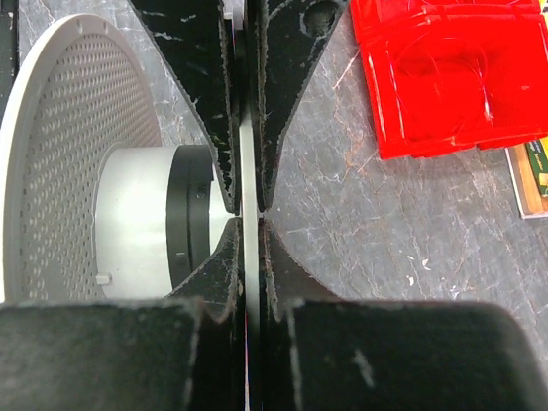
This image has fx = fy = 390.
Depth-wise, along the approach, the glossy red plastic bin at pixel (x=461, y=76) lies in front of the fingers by 11in.
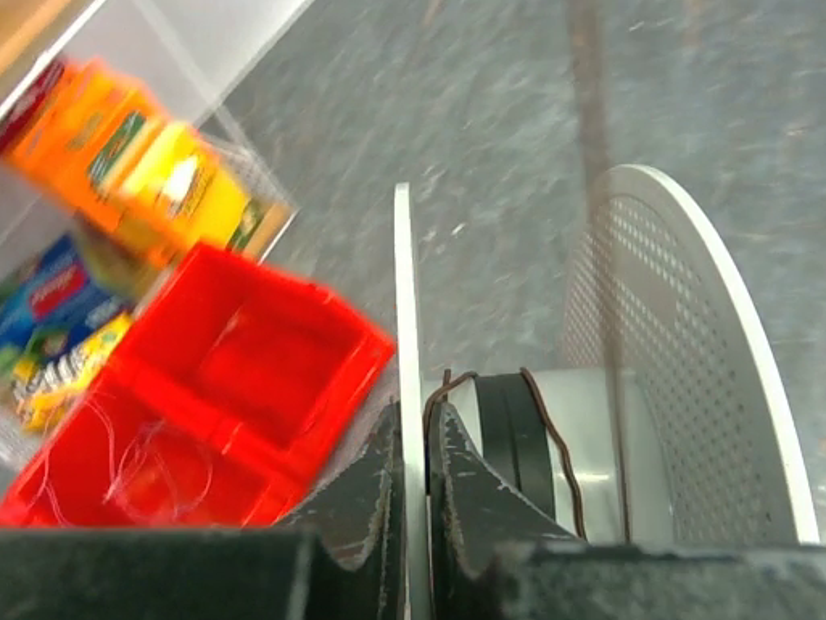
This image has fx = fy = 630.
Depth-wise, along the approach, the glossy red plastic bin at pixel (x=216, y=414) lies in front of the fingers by 6in.
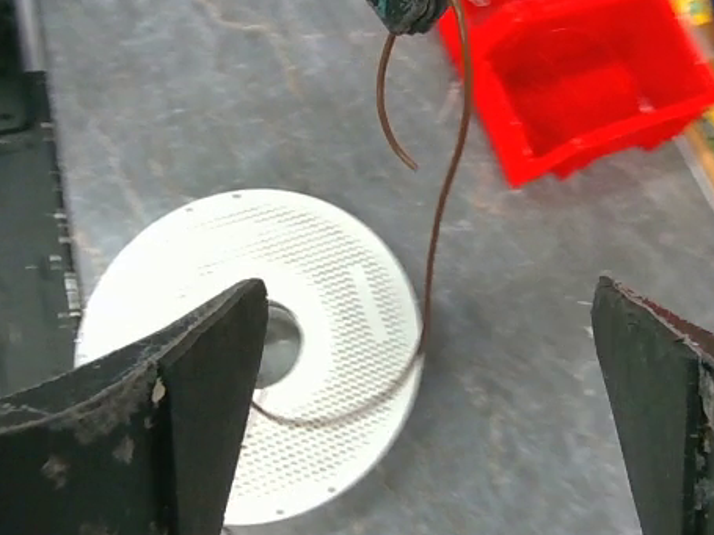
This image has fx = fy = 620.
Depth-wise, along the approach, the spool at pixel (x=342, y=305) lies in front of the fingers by 5in.
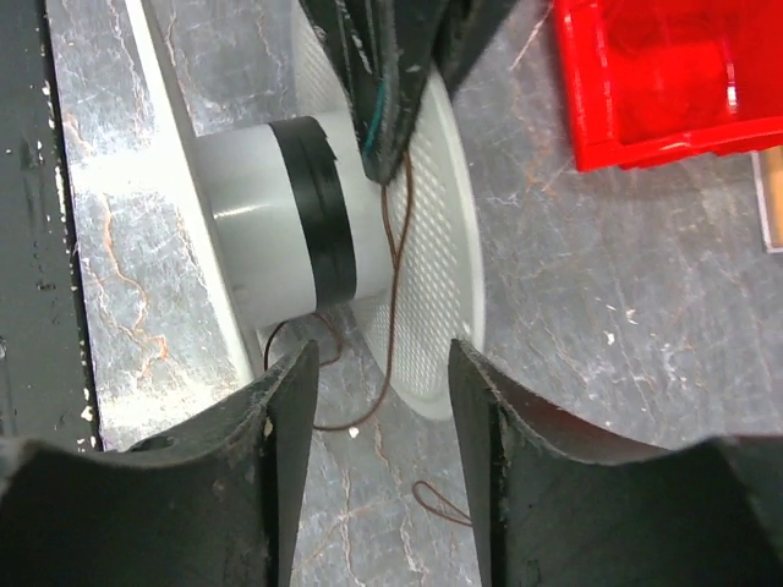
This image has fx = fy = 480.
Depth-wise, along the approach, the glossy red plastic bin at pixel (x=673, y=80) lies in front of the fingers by 11in.
